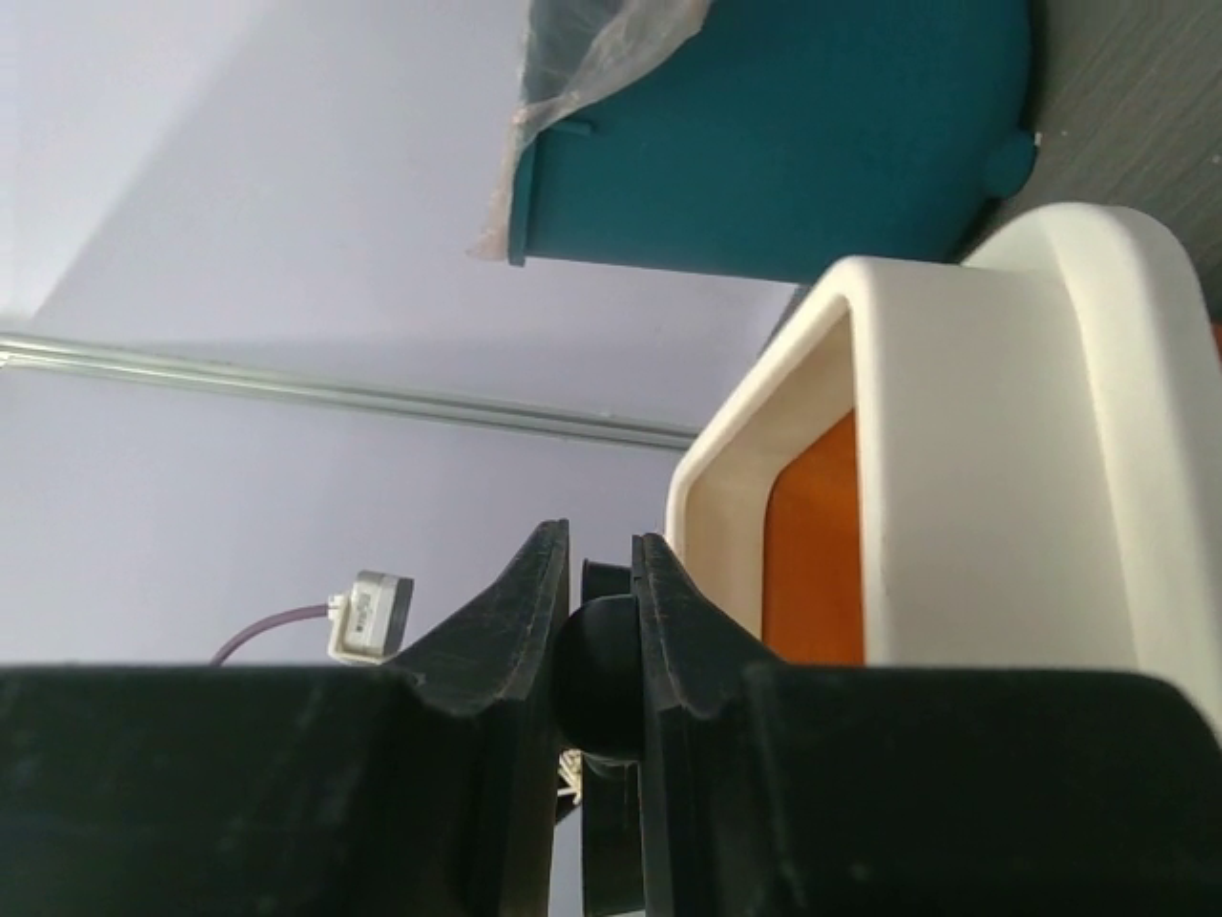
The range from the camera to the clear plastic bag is 33.6 cm.
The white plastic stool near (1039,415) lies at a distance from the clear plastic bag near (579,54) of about 25.8 cm.
